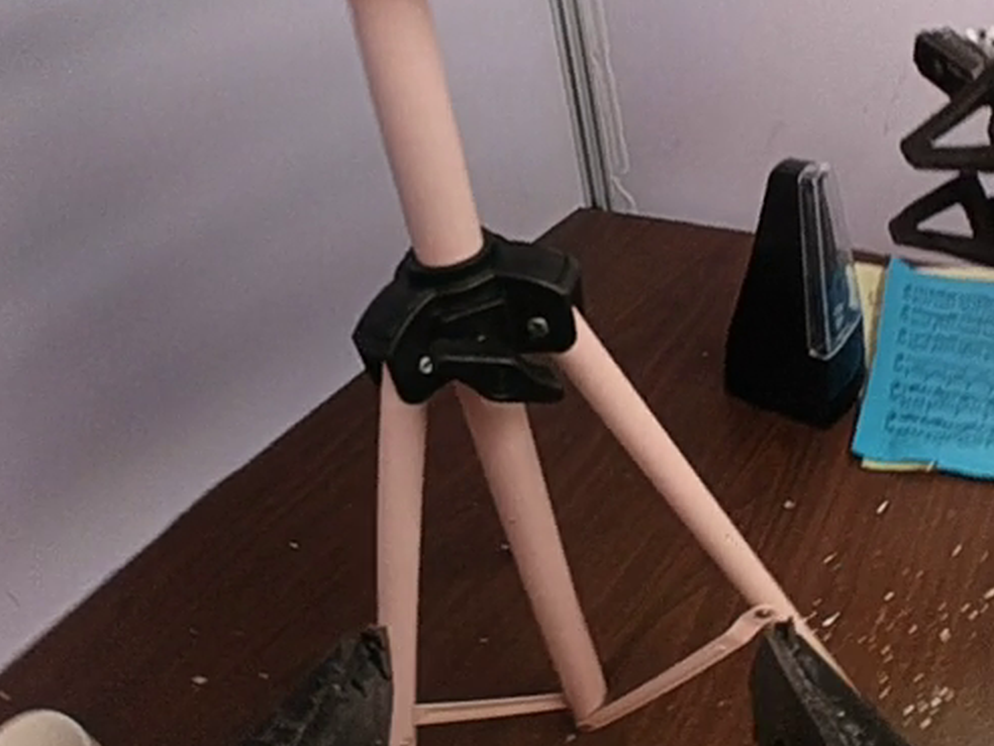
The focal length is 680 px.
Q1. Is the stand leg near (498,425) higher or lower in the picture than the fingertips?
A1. Higher

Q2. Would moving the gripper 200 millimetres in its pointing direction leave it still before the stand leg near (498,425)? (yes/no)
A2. No

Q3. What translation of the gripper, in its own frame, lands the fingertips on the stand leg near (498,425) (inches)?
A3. Left by 0.9 inches, down by 1.3 inches, forward by 4.6 inches

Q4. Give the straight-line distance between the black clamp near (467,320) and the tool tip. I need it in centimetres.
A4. 9.8 centimetres

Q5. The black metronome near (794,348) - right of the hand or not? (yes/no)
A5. Yes

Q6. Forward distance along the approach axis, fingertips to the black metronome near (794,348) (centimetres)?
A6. 38.5 centimetres

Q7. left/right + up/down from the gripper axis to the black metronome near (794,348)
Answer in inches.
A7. Right by 6.7 inches, down by 5.7 inches

